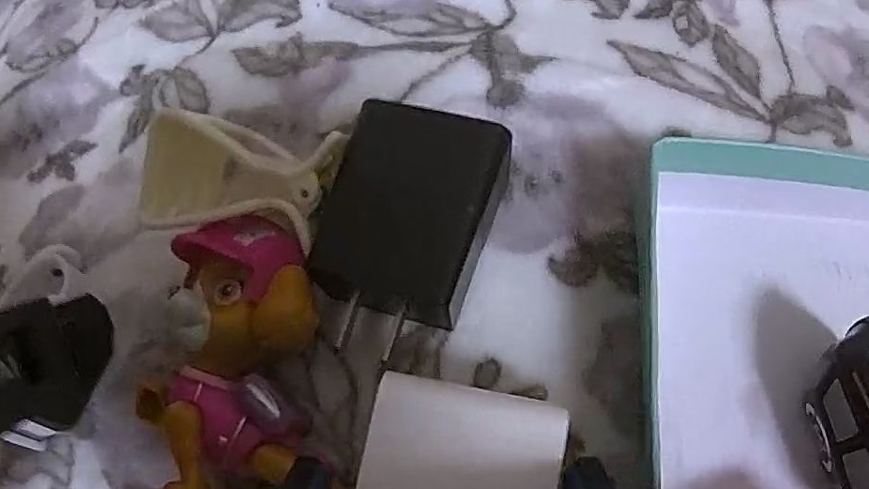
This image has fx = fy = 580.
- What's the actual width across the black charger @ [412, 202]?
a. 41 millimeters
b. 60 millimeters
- a
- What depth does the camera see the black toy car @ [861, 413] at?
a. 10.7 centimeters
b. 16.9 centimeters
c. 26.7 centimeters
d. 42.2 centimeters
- a
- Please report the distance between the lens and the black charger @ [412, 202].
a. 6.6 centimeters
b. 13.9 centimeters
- b
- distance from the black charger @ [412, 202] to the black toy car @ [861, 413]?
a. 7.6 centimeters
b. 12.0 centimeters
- b
